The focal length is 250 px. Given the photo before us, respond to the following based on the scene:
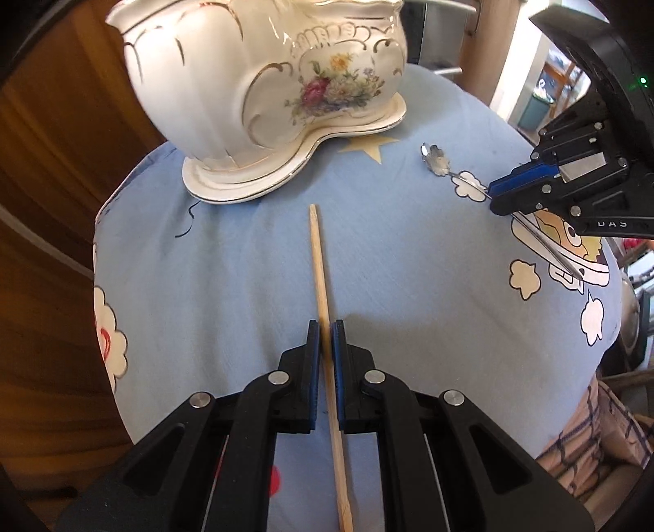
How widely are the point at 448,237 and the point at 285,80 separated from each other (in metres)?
0.129

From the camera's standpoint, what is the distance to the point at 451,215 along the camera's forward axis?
0.151 metres

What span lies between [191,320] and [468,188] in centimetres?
20.8

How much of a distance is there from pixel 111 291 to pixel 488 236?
27.1 cm

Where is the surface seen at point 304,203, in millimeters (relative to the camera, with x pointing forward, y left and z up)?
(158, 13, 42)

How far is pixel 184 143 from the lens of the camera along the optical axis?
4.16 inches

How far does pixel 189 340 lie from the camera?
12.4 cm

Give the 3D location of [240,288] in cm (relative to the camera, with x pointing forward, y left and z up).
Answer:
(13.6, 4.7, -1.1)

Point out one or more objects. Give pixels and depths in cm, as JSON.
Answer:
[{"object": "wooden chopstick", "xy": [320, 270], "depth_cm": 13.9}, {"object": "white floral ceramic utensil holder", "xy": [262, 82], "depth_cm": 8.5}, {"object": "blue cartoon tablecloth", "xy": [409, 266], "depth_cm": 13.8}]

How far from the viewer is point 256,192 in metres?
0.141

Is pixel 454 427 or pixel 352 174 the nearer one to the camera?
pixel 454 427

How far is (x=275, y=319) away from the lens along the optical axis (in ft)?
0.425

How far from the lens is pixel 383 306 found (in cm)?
13.0

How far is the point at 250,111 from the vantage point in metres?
0.095

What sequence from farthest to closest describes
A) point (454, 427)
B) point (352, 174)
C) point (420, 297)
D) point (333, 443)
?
point (352, 174) > point (420, 297) > point (333, 443) > point (454, 427)

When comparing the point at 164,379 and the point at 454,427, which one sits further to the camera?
the point at 164,379

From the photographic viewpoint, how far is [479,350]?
11.6cm
